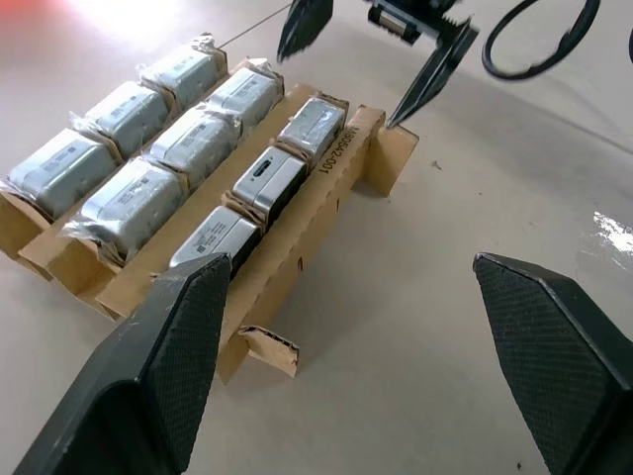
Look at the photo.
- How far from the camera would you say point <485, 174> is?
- Roughly 27.5 centimetres from the viewpoint.
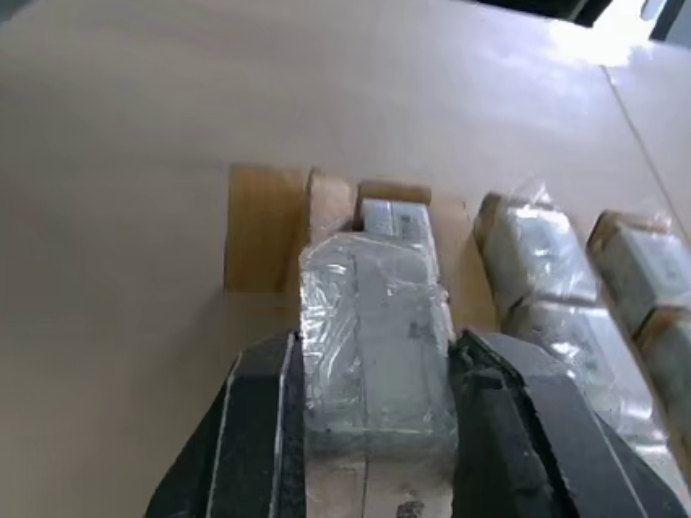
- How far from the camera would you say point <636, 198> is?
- Roughly 33.9 centimetres from the viewpoint.
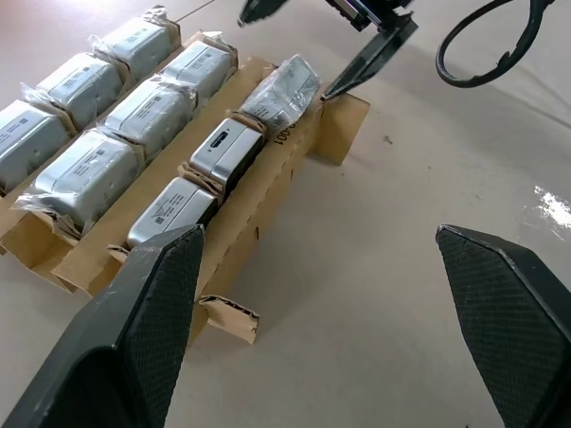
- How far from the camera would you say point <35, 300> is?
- Roughly 18.0 centimetres from the viewpoint.
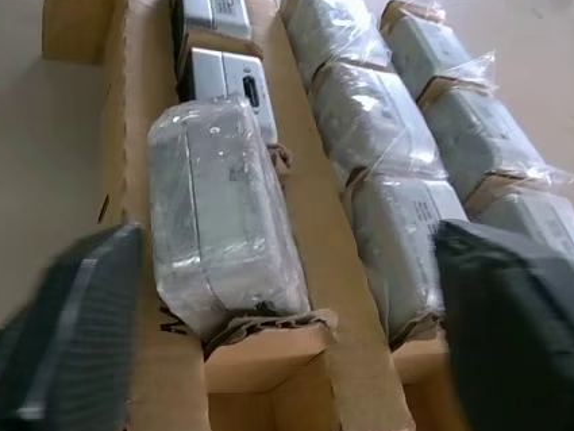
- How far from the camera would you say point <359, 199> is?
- Roughly 15.0 centimetres from the viewpoint.
